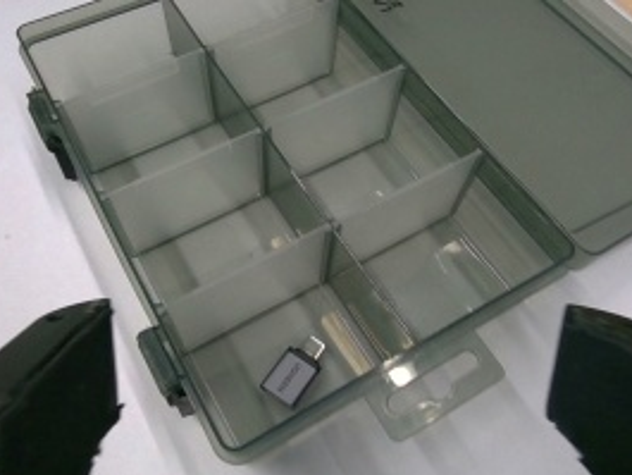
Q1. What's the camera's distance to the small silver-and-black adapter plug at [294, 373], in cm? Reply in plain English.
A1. The small silver-and-black adapter plug at [294, 373] lies at roughly 18.5 centimeters from the camera.

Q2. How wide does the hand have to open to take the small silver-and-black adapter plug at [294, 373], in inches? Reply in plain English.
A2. The small silver-and-black adapter plug at [294, 373] is approximately 0.5 inches in width.

